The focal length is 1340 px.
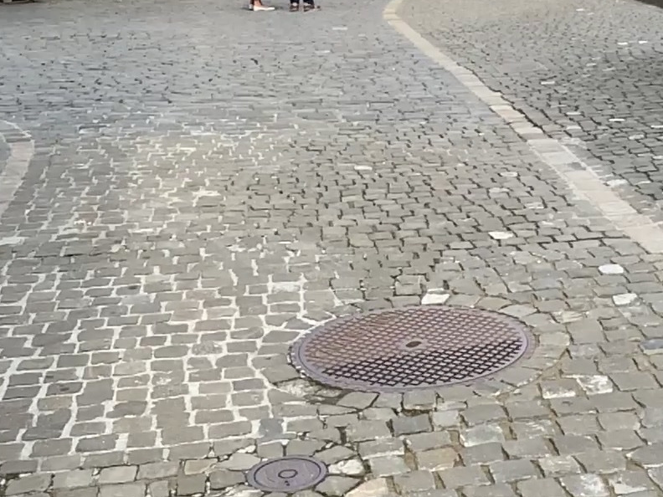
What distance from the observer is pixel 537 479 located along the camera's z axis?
3029 mm

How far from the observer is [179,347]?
400 centimetres

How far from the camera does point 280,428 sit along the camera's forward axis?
3.40m

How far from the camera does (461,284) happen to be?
4.38m
